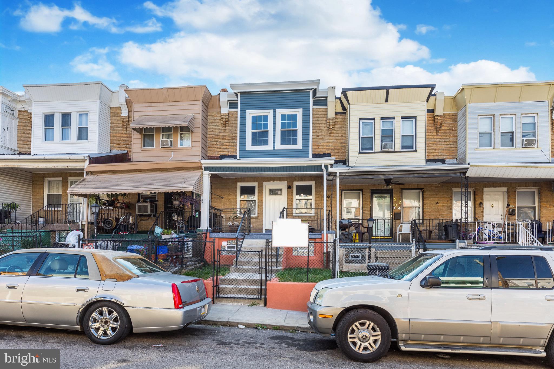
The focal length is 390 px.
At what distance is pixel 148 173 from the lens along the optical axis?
51.6ft

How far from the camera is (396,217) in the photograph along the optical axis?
1652 cm

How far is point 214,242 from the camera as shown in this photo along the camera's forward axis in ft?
30.9

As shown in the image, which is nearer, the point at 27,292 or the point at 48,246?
the point at 27,292

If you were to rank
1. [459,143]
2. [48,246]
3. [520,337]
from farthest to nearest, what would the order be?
[459,143]
[48,246]
[520,337]

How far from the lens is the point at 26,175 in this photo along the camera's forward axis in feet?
58.5

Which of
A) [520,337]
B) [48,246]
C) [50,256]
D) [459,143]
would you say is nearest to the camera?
[520,337]

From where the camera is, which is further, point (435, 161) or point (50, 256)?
point (435, 161)

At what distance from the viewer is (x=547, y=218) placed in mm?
15758

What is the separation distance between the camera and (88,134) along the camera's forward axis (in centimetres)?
1709

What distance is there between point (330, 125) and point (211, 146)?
17.1 ft

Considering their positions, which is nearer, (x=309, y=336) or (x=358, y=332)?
(x=358, y=332)

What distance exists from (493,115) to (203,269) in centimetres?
1224

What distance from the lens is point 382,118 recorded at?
51.9 feet

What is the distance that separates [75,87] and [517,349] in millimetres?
17867

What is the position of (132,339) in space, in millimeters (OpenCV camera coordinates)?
(-2410, 2593, 6574)

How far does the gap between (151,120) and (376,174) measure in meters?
9.31

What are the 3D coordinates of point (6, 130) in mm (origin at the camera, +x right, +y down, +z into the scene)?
(-11954, -2382, 17391)

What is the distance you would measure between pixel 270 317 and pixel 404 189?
34.0 ft

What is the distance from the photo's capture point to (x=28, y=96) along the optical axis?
17750 mm

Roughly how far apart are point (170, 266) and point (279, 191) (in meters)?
6.85

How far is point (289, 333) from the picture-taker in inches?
291

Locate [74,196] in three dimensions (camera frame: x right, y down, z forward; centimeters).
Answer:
(-910, 56, 1769)
